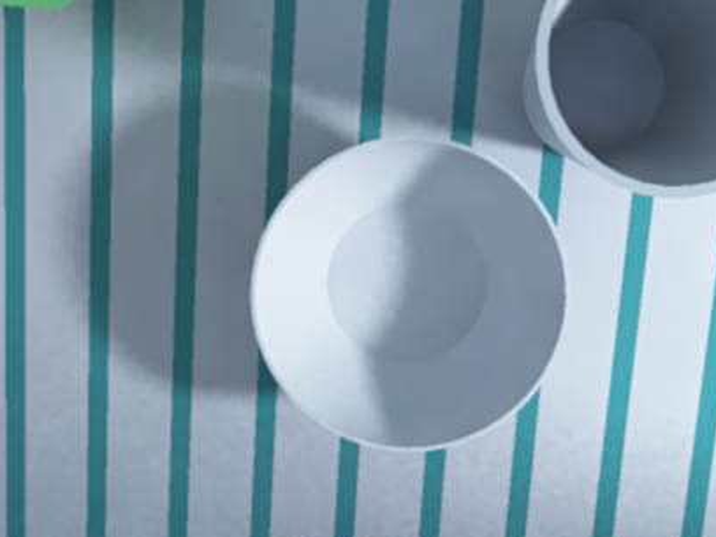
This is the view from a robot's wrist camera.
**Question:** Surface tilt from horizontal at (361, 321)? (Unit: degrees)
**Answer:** 0

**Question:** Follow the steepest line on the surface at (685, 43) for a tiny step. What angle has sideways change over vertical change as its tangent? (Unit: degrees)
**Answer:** 7

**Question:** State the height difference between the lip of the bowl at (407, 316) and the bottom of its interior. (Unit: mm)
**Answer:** 39

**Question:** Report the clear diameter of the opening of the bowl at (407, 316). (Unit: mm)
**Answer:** 101

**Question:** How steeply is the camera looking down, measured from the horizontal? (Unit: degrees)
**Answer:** 83

